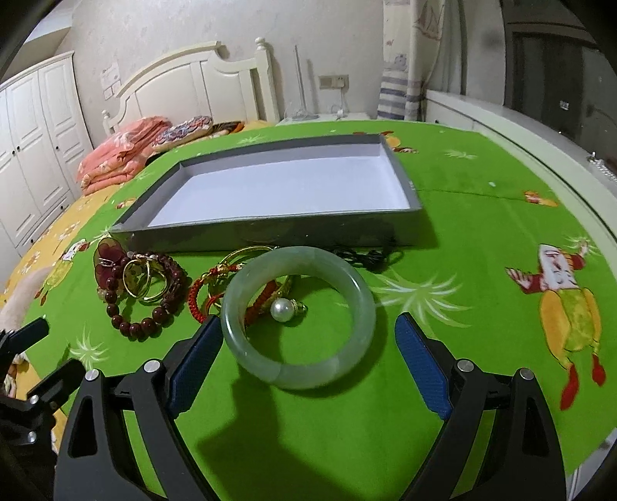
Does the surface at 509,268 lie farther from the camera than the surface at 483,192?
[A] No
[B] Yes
A
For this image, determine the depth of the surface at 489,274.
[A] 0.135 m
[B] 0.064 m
A
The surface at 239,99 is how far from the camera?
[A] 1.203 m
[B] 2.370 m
A
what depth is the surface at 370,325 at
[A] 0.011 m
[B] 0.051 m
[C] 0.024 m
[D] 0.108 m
D
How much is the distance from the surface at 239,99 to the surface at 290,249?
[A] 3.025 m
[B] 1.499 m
B
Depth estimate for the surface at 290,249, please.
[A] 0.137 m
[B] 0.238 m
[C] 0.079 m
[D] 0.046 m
A
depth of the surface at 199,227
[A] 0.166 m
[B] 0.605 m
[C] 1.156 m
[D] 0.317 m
A
